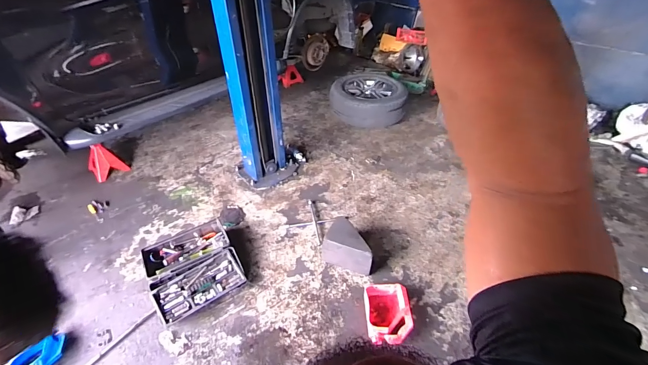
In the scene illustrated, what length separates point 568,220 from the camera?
9.79 inches

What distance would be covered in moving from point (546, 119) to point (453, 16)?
0.339 ft

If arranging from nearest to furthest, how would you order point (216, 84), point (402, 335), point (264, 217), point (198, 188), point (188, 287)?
point (402, 335)
point (188, 287)
point (264, 217)
point (198, 188)
point (216, 84)

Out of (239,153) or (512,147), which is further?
(239,153)

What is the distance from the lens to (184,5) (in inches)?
94.35

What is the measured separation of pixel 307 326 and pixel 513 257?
4.773 ft

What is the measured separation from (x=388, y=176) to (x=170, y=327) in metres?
1.646

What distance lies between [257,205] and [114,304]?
0.946 m

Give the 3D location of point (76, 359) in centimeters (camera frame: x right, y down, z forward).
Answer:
(-112.1, 80.2, 143.8)

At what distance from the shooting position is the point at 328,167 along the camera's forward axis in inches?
98.36

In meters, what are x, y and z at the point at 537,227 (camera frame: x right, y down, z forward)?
(0.167, 0.035, 0.249)

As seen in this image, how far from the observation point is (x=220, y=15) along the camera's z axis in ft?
5.492

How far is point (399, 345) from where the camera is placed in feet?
4.663

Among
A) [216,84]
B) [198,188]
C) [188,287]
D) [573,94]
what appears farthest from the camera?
[216,84]

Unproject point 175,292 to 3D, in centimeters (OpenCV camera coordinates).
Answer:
(-74.3, 54.6, 158.6)

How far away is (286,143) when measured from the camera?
8.876 feet

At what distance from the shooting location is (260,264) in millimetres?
1814

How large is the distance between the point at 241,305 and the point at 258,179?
3.158ft

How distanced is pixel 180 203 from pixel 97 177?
0.736 meters

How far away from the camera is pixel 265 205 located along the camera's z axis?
2.173 m

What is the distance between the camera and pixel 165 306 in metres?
1.522

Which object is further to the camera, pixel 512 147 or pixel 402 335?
pixel 402 335
